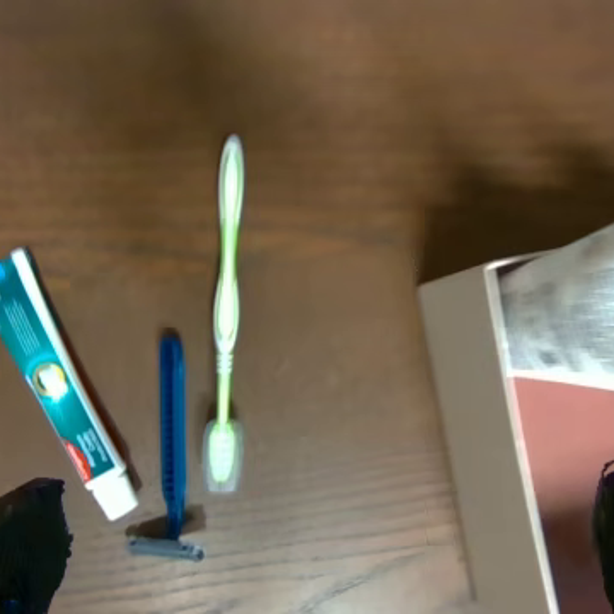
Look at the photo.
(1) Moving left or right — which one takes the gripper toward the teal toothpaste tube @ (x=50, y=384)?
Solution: left
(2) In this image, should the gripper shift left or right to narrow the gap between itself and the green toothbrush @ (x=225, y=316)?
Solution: left
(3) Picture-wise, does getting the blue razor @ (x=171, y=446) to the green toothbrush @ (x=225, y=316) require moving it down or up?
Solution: up
